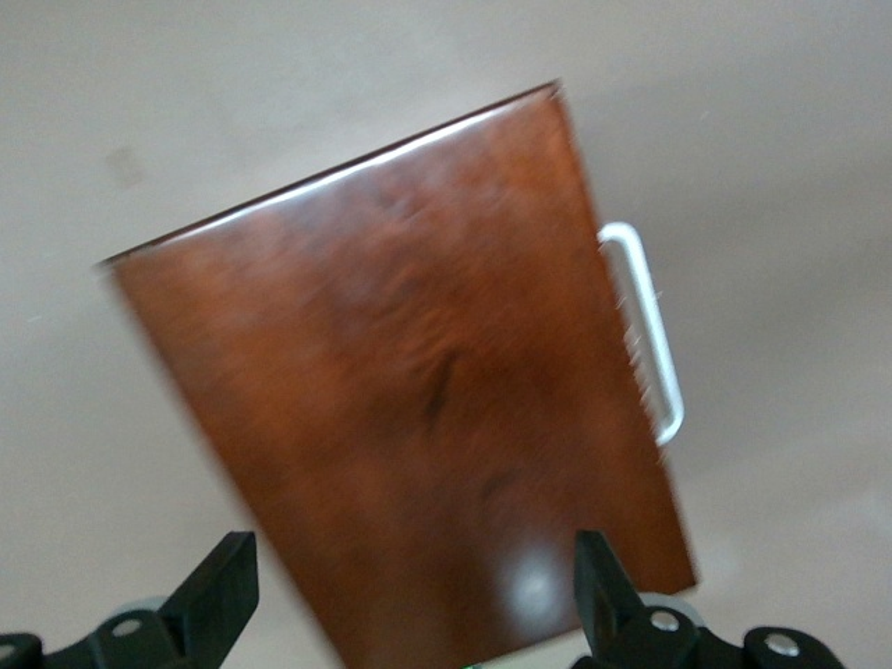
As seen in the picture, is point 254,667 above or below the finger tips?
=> Below.
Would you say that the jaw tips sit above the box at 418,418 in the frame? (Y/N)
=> N.
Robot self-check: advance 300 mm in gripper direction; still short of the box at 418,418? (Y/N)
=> N.
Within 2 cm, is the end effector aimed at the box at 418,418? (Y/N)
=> Y.
